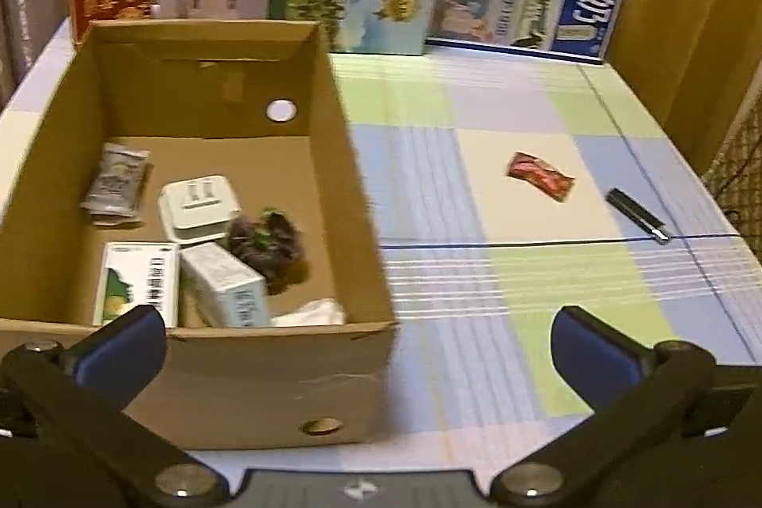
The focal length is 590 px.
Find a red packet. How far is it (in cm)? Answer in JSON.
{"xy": [540, 176], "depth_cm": 58.5}
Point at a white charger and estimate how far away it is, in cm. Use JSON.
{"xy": [199, 208], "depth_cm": 46.2}
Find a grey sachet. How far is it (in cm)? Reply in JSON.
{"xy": [117, 176], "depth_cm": 48.2}
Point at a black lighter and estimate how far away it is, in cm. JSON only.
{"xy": [635, 215], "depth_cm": 55.4}
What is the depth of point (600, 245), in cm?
52.8
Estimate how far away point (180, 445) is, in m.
0.322
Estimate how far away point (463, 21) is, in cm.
78.1
